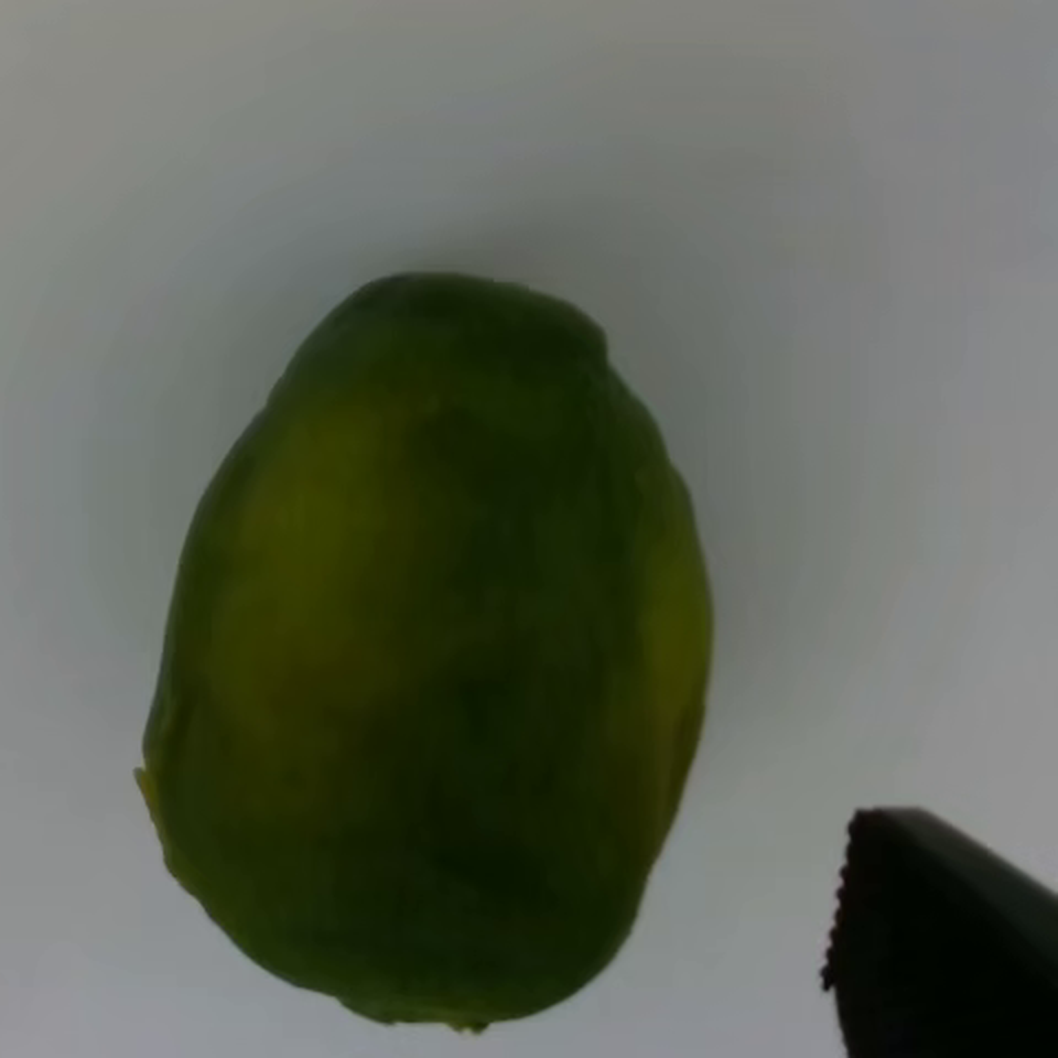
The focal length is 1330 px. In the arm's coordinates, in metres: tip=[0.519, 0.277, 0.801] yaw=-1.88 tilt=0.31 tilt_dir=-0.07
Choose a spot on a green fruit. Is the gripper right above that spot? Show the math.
Green fruit: at (419, 748)
Going straight down, the gripper lands at: (406, 826)
Offset right in the picture ≈ 0.001 m
Offset up in the picture ≈ 0.009 m
Picture right, in the arm's axes = (cos(yaw), sin(yaw)) = (cos(-1.88), sin(-1.88)) = (-0.304, -0.953)
Picture up, in the arm's axes = (-sin(yaw), cos(yaw)) = (0.953, -0.304)
Move = offset right × picture right + offset up × picture up = 0.001 × (-0.304, -0.953) + 0.009 × (0.953, -0.304) = (0.008, -0.004) m
Target = tip + move = (0.519, 0.277) + (0.008, -0.004) = (0.527, 0.273) m
Distance to move = √(0.008² + (-0.004)²) = 0.009 m
Lined up (within 0.02 m)? 0.009 < 0.02, so yes
